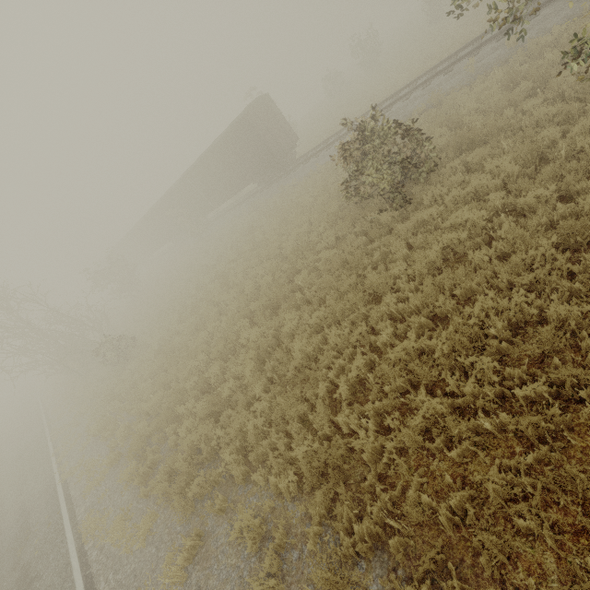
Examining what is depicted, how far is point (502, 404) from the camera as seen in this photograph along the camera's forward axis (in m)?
4.28

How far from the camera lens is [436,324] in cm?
591

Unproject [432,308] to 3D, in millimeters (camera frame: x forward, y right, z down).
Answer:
(6047, 2825, 274)

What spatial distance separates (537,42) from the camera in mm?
9922

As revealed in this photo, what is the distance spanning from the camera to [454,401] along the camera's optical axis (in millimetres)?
4508

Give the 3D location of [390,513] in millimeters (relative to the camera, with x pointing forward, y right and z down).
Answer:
(4258, 1377, 3160)

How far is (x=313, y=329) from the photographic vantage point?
25.9ft

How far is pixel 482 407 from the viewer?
4.41m

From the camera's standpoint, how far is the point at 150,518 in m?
7.13

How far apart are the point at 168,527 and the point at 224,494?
1739 mm

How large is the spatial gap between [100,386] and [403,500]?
1821 cm

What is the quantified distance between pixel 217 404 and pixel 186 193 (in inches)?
940

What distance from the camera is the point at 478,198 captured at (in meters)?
7.44

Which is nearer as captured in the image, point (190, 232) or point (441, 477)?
point (441, 477)

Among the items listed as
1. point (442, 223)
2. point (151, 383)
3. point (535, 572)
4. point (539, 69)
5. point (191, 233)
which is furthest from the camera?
point (191, 233)

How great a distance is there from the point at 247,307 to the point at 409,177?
287 inches

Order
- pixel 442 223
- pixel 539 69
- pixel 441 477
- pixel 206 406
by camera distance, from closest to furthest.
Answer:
pixel 441 477 < pixel 442 223 < pixel 206 406 < pixel 539 69

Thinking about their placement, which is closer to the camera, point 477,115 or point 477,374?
point 477,374

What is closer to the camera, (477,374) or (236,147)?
(477,374)

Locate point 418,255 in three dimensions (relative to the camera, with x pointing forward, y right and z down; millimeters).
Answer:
(6617, 2761, -879)

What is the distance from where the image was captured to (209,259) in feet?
72.9
